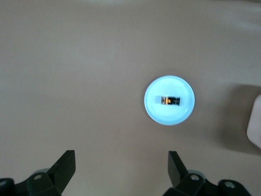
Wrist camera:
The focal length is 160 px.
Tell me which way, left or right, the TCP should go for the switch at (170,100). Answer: right
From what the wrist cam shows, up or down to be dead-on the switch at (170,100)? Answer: up
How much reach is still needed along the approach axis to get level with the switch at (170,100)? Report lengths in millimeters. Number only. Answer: 414
